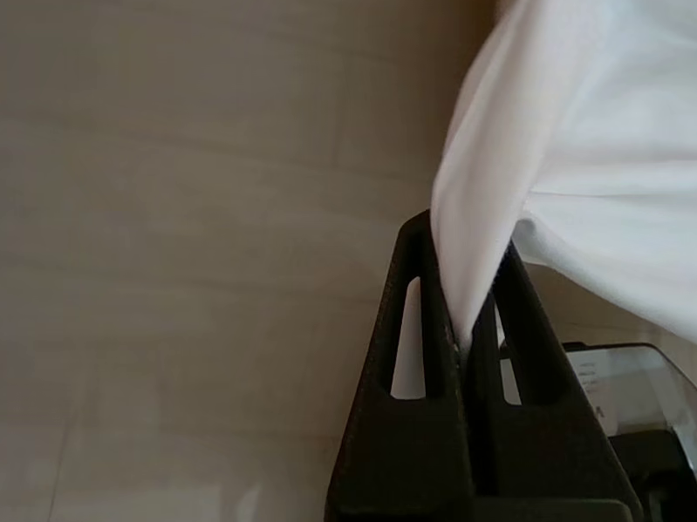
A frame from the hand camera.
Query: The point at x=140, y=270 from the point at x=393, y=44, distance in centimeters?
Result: 50.6cm
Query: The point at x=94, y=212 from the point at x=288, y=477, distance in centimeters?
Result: 43.4cm
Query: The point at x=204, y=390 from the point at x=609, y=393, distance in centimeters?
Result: 50.4cm
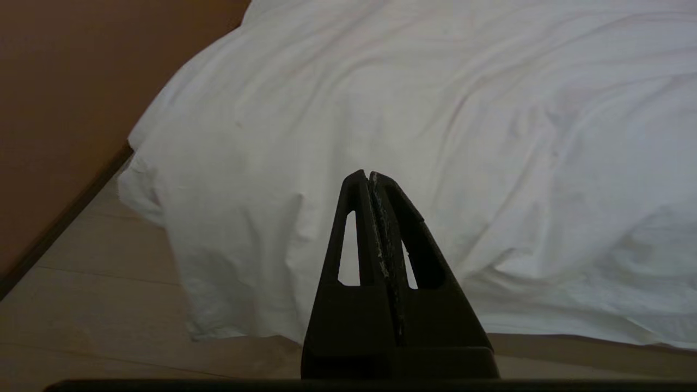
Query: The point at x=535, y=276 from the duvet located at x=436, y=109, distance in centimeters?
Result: 19.3cm
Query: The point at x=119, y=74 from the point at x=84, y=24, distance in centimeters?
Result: 17.0cm
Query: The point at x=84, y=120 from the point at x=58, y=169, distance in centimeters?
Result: 16.4cm
